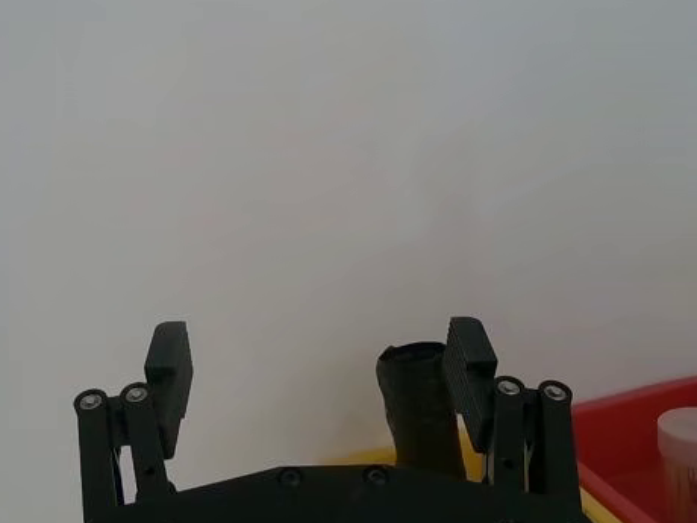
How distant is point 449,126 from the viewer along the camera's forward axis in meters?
0.458

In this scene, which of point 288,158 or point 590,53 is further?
point 590,53

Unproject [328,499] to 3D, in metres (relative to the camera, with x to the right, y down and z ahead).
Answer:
(-0.004, 0.046, 0.114)

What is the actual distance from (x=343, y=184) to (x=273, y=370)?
0.477ft

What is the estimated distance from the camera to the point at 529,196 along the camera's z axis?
0.482 metres

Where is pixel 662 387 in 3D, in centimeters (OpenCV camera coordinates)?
(26.4, 10.7, 51.8)

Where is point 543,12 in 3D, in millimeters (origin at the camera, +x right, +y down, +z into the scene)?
(146, -187, 468)

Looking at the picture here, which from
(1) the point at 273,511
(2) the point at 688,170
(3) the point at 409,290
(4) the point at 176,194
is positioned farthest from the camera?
(2) the point at 688,170

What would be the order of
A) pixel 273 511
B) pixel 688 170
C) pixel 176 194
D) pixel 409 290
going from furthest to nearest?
pixel 688 170, pixel 409 290, pixel 176 194, pixel 273 511

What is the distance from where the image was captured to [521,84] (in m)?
0.472

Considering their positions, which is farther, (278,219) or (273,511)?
(278,219)

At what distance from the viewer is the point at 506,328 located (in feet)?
1.584

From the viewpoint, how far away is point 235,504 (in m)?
0.112

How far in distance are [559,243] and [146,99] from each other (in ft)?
1.092

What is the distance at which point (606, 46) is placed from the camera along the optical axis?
19.23 inches

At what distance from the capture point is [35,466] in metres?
0.387

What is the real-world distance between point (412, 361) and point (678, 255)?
0.278m

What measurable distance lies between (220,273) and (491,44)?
0.862ft

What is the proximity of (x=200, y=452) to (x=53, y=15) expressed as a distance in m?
0.312

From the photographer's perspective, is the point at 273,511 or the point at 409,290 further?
the point at 409,290

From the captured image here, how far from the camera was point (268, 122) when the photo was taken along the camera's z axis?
1.373 feet

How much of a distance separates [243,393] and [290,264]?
10.0 cm

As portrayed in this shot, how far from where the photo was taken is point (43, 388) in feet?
1.271
